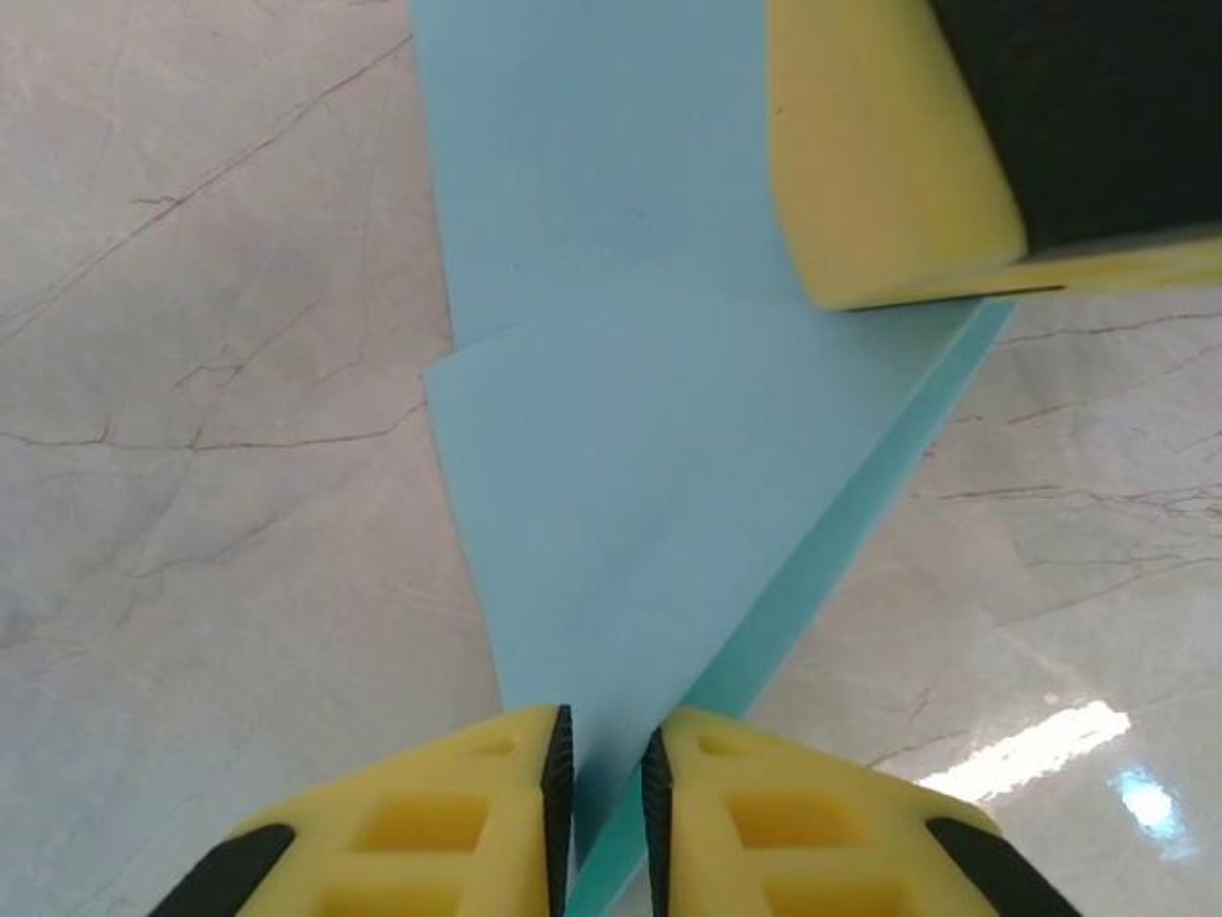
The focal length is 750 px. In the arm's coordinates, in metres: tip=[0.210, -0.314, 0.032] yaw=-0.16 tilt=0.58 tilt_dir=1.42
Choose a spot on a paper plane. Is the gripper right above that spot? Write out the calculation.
Paper plane: pixel (650, 478)
Spot straight below the gripper: (606, 725)
Offset right in the image ~ 0.007 m
Offset up in the image ~ 0.034 m
Image right, in the arm's axes = (cos(yaw), sin(yaw)) = (cos(-0.16), sin(-0.16)) = (0.987, -0.159)
Image up, in the arm's axes = (-sin(yaw), cos(yaw)) = (0.159, 0.987)
Move = offset right * image right + offset up * image up = 0.007 * (0.987, -0.159) + 0.034 * (0.159, 0.987) = (0.012, 0.032) m
Goal = tip + move = (0.210, -0.314) + (0.012, 0.032) = (0.222, -0.282) m
Length of the move = sqrt(0.012**2 + 0.032**2) = 0.034 m
Lined up (within 0.02 m)? 0.034 >= 0.02, so no
